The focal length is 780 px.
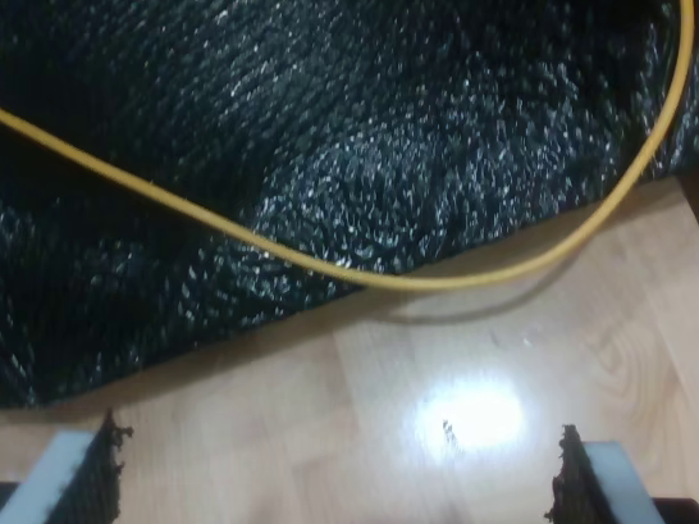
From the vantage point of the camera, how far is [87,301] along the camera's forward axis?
1.271 ft

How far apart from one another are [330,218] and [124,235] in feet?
0.341

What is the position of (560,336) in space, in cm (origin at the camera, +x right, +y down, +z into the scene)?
(11.3, 4.0, 42.3)

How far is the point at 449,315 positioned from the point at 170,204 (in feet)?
0.534

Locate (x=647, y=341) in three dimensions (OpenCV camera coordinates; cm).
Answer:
(15.7, 4.2, 41.6)

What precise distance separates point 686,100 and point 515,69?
0.081 metres

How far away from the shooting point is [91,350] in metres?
0.384

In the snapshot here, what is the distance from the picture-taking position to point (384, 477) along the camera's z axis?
41.7cm

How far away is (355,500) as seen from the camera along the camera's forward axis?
416 mm

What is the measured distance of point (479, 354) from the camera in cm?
42.5

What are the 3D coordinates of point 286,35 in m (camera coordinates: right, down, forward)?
(-0.032, -0.116, 0.399)

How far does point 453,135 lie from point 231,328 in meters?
0.143

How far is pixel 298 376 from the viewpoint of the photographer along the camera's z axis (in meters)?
0.435

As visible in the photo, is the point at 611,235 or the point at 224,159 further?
the point at 611,235

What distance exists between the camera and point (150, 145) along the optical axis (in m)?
0.395

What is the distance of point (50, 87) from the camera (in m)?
0.408

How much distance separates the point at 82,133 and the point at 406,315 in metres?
0.197

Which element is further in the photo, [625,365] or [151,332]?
[625,365]

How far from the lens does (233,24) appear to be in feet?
1.323

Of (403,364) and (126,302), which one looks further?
(403,364)

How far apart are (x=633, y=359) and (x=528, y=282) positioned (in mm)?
67
